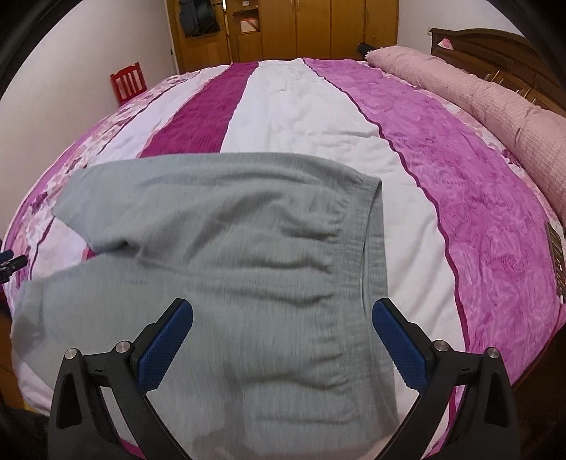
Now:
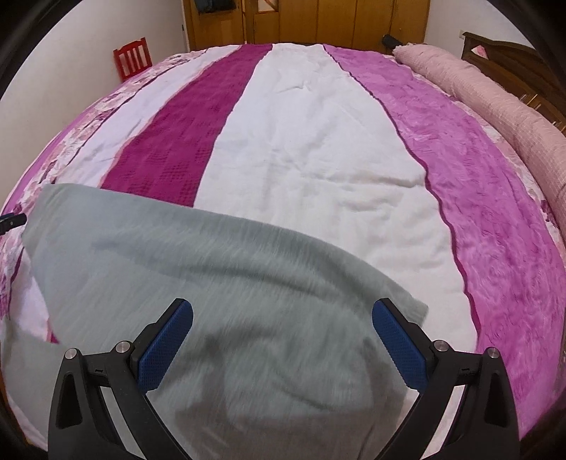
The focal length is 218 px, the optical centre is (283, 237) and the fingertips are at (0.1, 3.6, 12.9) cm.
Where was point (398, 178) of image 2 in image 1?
[358, 132]
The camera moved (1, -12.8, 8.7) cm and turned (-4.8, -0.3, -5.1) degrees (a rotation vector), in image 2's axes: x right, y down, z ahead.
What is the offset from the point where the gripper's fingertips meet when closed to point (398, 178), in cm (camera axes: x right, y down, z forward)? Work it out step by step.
Match in image 1: (358, 132)
Lens distortion: too large to triangulate
Estimated depth ~ 23.0 cm
Right of the camera ~ 13.9 cm
Down from the camera ~ -7.1 cm
From the fingertips = (right, down, depth) - fingertips = (13.9, -7.1, 23.0) - (0.1, 3.6, 12.9) = (13.8, -10.7, 10.1) cm
If I closed now, would that point be between the fingertips? no
